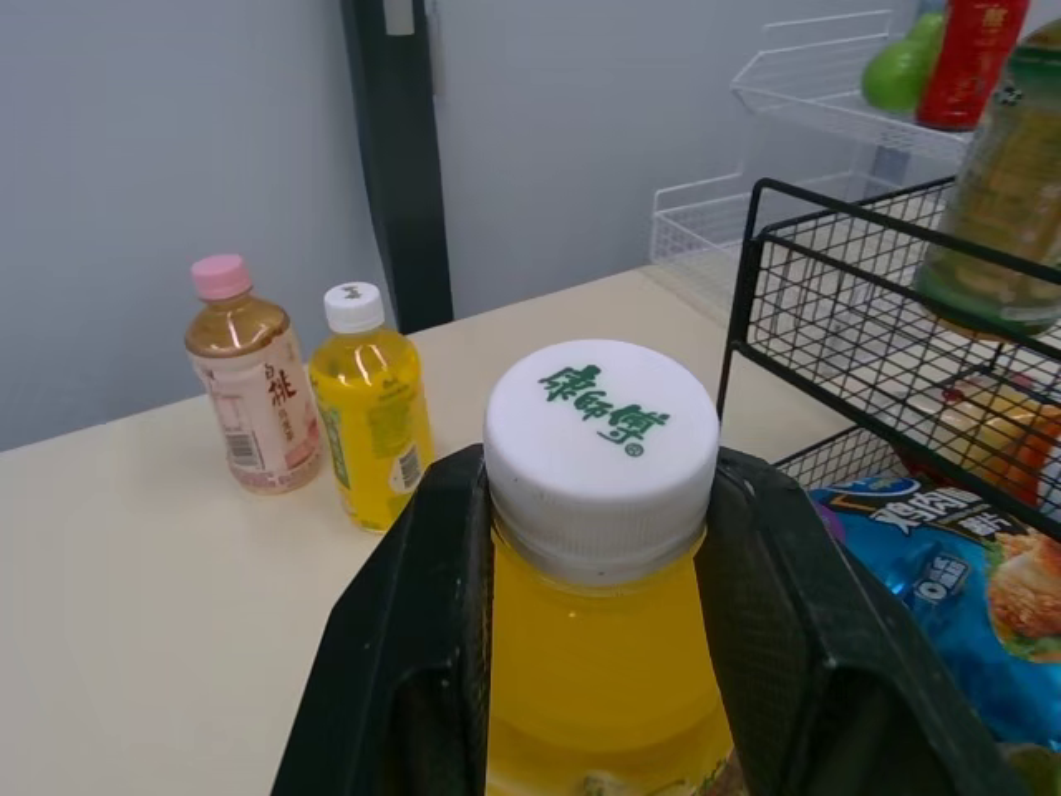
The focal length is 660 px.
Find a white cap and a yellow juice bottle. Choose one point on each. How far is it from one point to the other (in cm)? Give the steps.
White cap: at (602, 430), depth: about 8.1 cm
Yellow juice bottle: at (367, 380), depth: about 34.6 cm
Offset in the image plane: about 9.8 cm
Depth offset = 34.6 - 8.1 = 26.5 cm
Total distance = sqrt(offset in the image plane^2 + depth offset^2) = sqrt(9.8^2 + 26.5^2) = 28.3 cm
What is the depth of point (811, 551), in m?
0.068
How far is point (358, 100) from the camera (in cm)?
62.4
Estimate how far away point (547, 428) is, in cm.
8.1
